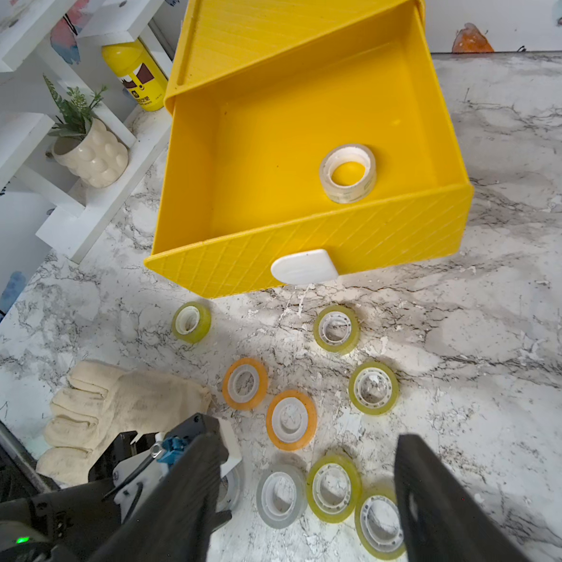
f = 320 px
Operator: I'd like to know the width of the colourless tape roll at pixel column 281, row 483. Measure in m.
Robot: 0.047 m
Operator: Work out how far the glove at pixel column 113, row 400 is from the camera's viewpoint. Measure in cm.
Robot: 40.6 cm
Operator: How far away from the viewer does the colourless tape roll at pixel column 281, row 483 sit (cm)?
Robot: 31.1 cm
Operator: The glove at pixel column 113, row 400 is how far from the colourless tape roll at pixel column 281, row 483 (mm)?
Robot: 242 mm
